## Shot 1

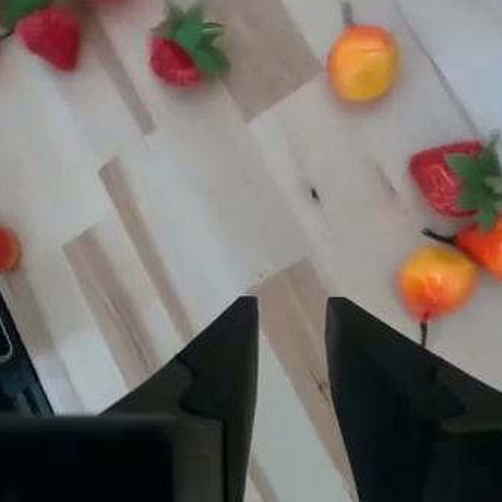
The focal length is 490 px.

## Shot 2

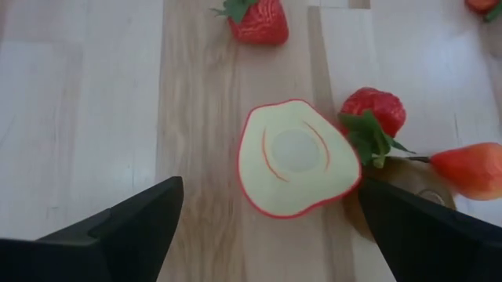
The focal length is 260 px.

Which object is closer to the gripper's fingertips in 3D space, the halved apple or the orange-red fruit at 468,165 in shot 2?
the halved apple
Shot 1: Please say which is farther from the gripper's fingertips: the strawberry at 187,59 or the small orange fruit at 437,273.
the strawberry
